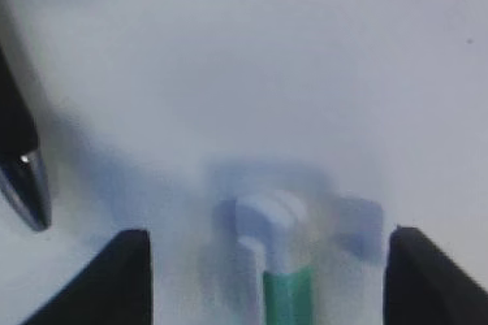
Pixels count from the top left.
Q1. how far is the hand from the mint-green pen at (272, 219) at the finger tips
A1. 1.2cm

